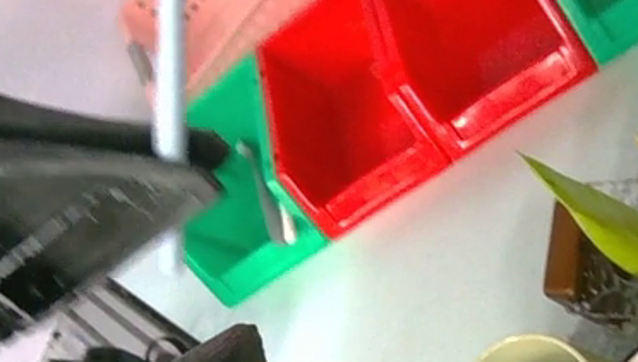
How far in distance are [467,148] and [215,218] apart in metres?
0.26

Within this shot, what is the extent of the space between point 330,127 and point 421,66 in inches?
5.32

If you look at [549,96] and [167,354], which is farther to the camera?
[167,354]

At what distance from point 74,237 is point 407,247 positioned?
0.34m

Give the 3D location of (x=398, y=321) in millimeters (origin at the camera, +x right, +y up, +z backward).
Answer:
(60, -105, -541)

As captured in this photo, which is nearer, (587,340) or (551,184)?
(551,184)

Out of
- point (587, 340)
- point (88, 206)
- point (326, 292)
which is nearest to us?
point (88, 206)

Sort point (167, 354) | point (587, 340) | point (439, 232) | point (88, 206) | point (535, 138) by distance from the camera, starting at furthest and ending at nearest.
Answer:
point (167, 354)
point (439, 232)
point (535, 138)
point (587, 340)
point (88, 206)

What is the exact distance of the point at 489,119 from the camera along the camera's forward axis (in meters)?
0.50

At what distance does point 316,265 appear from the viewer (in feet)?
2.05

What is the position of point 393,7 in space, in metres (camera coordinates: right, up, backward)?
(0.058, 0.128, -0.563)

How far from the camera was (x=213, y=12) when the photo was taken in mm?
882

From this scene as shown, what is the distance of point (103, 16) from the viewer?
849 mm

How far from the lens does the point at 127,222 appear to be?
0.26 meters

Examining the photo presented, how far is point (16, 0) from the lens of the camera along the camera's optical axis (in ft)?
2.62

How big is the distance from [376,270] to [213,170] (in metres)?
0.34

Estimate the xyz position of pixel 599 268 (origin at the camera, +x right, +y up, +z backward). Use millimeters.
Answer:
(149, -46, -372)

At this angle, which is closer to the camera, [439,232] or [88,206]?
[88,206]

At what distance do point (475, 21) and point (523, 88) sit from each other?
0.12 metres

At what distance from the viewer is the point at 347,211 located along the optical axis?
0.57m

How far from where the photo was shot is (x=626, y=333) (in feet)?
1.34

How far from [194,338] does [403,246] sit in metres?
0.26

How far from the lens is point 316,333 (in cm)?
59.7
